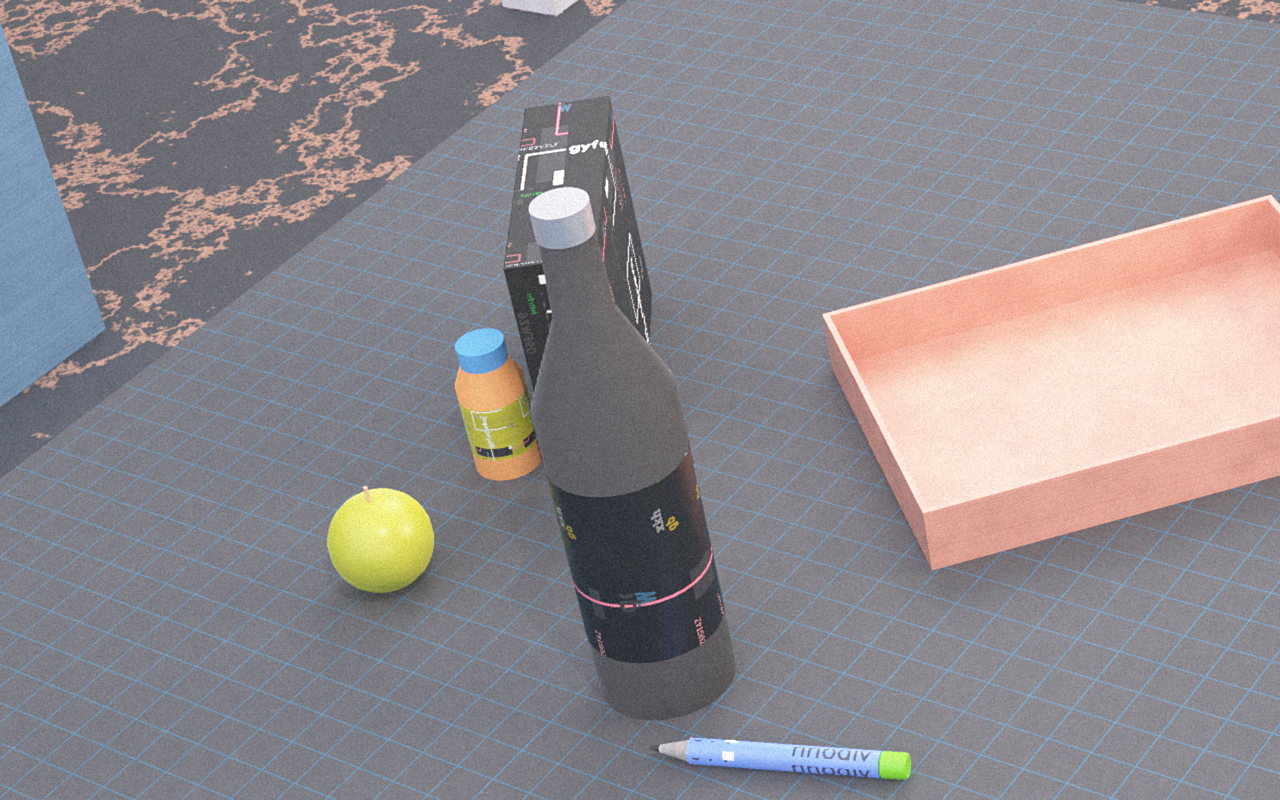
What's the camera depth reading for the bottle located at (624, 486), in centimeters? Number only.
141

Calculate the distance from the tray located at (1073, 382) to pixel (193, 83). I need it in centimeters. Number only.
269

Check: pixel (1178, 335) nearer than 90 cm to camera?
No.

Looking at this photo, is the marker located at (790, 758) or pixel (546, 502) farther from where the picture was taken?
pixel (546, 502)

From the camera, how far is pixel (581, 291), in centimeters? Number only.
137

Give the depth of the tray located at (1073, 382) relative to the camera. I need it in centimeters. Number only.
168

